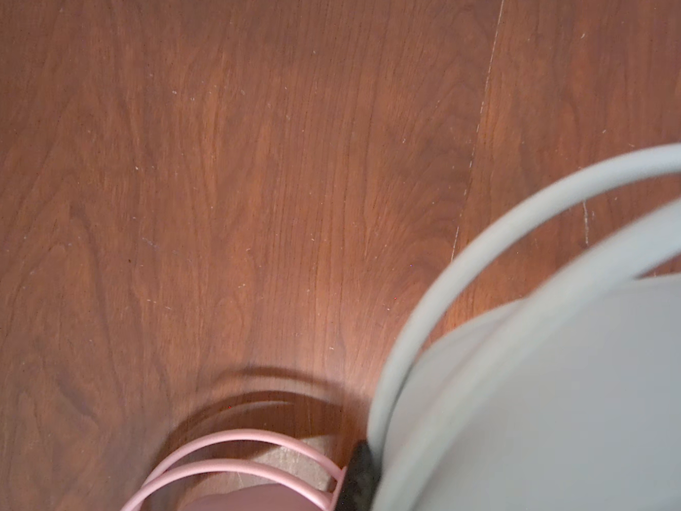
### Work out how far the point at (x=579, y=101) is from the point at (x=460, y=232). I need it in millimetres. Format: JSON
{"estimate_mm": 129}

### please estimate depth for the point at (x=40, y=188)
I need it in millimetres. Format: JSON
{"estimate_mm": 238}

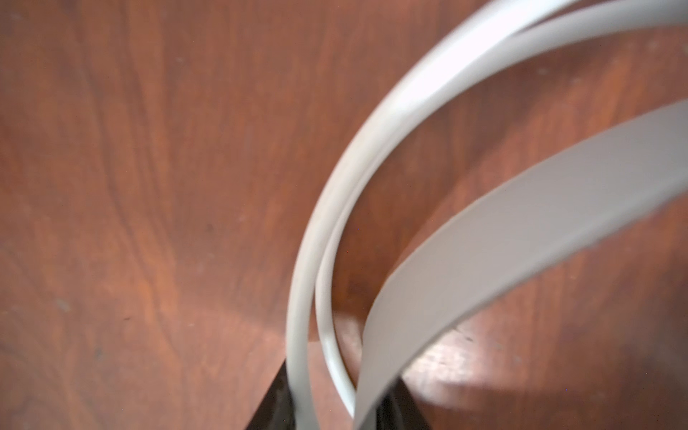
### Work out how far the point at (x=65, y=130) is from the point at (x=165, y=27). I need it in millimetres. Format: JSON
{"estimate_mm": 58}

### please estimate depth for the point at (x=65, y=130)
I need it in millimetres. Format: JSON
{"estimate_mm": 97}

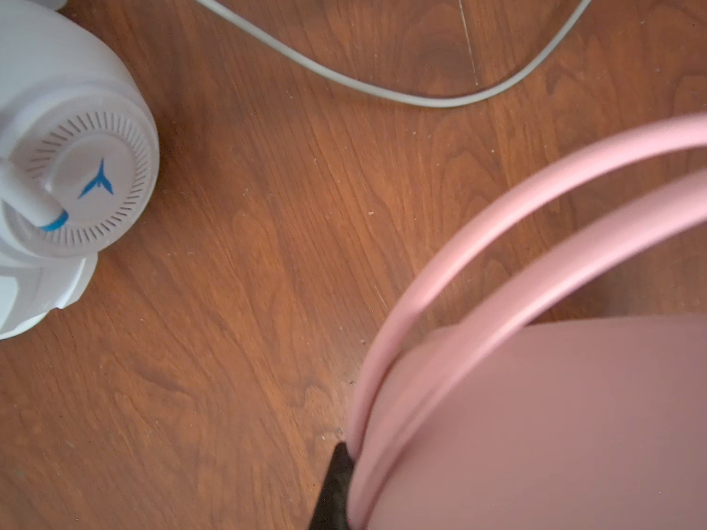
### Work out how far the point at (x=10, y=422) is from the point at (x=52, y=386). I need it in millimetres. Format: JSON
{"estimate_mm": 40}

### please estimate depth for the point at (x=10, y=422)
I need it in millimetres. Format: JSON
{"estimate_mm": 215}

